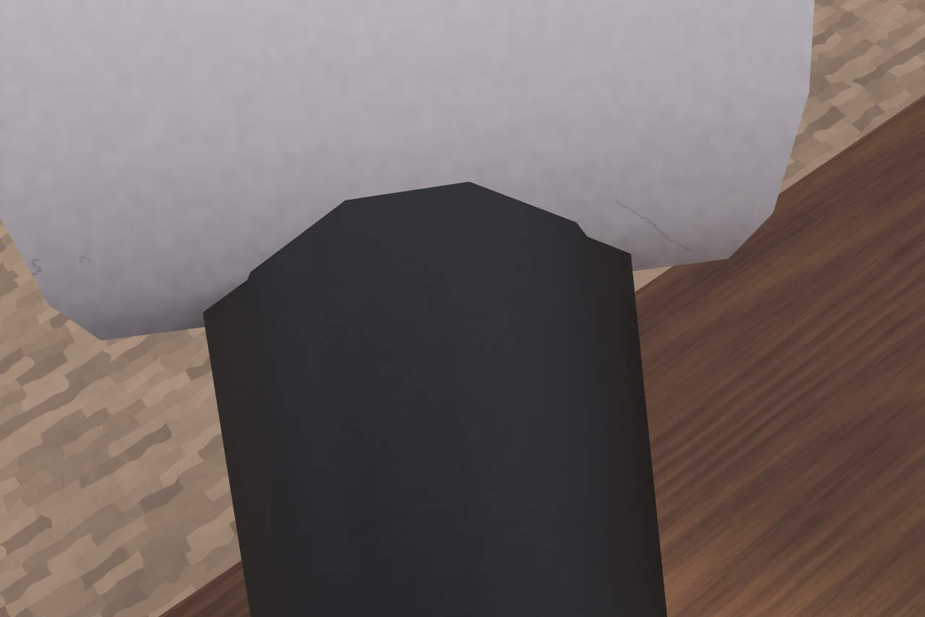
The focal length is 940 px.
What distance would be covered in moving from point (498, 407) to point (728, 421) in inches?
11.19

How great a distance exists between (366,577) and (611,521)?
3.1 cm

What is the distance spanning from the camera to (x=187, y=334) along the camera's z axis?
1.247 m

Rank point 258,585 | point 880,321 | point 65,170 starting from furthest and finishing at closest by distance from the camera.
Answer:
1. point 880,321
2. point 258,585
3. point 65,170

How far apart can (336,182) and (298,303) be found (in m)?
0.015

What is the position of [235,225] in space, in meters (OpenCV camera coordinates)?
(-0.025, -0.009, 0.104)

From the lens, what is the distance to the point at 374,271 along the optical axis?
10.5cm

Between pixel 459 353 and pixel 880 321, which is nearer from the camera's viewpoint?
pixel 459 353

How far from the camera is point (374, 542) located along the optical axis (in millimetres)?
109

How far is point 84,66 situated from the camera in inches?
3.63

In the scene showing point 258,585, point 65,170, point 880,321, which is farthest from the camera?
point 880,321

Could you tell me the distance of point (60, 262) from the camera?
10.5 cm

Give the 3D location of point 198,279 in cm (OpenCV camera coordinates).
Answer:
(-3.1, -0.3, 11.0)

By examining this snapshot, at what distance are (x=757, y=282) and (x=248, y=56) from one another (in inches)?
13.45

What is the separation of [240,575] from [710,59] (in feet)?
0.963

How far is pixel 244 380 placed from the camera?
0.116 m

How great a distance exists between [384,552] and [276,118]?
5.0 cm

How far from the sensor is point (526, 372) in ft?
0.358

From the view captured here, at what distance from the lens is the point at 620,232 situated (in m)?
0.114

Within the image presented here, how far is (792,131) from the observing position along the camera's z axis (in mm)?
106

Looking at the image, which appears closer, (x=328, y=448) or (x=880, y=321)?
(x=328, y=448)

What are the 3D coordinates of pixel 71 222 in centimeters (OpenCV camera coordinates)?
(-4.2, -0.9, 10.0)

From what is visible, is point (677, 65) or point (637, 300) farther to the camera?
point (637, 300)
